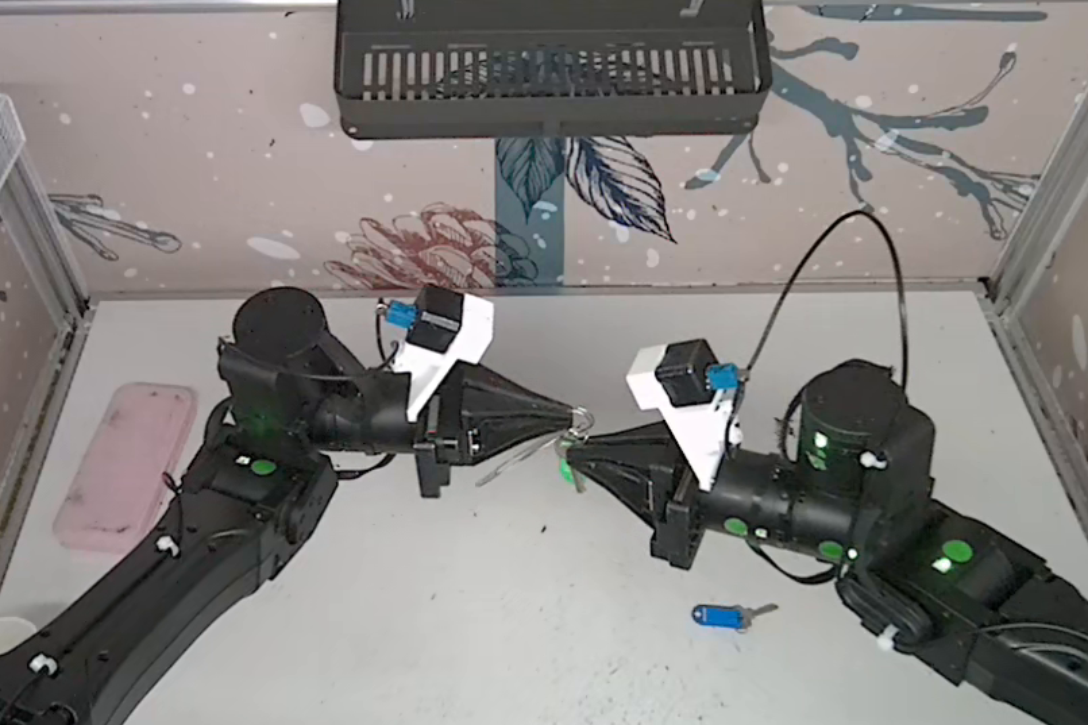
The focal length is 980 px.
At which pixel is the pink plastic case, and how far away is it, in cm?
(122, 475), 107.0 cm
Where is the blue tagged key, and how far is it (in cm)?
(733, 619), 95.0 cm
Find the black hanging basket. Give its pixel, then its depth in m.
(559, 64), 1.088 m
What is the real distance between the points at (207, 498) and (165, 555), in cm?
5.7
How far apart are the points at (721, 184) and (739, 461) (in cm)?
64.1
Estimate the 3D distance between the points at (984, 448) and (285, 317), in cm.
85.1
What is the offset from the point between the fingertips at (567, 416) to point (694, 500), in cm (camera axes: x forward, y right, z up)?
-6.0, 7.4, -5.0
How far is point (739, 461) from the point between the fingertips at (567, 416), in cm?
11.8
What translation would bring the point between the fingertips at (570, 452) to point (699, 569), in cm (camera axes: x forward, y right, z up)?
-4.1, 8.2, -7.4
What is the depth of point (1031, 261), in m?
1.22
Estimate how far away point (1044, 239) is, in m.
1.20
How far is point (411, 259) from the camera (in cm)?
127.1
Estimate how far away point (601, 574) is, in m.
0.99
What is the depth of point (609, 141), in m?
1.15
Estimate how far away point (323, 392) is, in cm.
63.1
